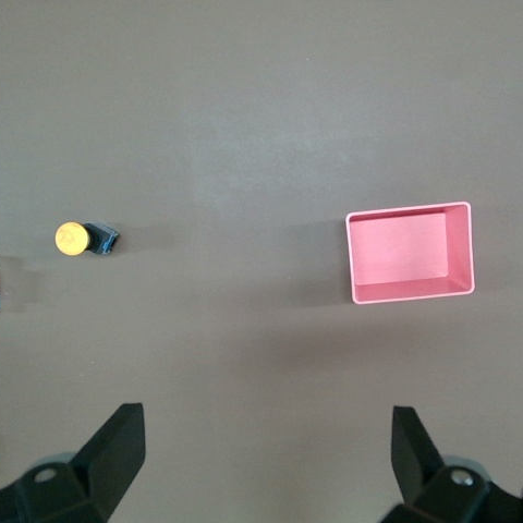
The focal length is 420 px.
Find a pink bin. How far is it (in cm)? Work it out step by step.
Position in the image: (410, 253)
Opposite edges: (350, 259), (471, 247)
Size in the image = √((471 - 350)² + (259 - 247)²) = 122 px
Actual size ≈ 15.2 cm
Distance from the camera = focal length × actual size / size in the image = 420 × 15.2 / 122 = 52.3 cm
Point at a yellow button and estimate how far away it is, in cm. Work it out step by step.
Position in the image: (71, 236)
Opposite edges: (59, 226), (83, 250)
Size in the image = √((83 - 59)² + (250 - 226)²) = 34 px
Actual size ≈ 4.0 cm
Distance from the camera = focal length × actual size / size in the image = 420 × 4.0 / 34 = 49.4 cm
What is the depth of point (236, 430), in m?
0.601
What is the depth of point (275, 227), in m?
0.562
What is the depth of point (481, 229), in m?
0.555
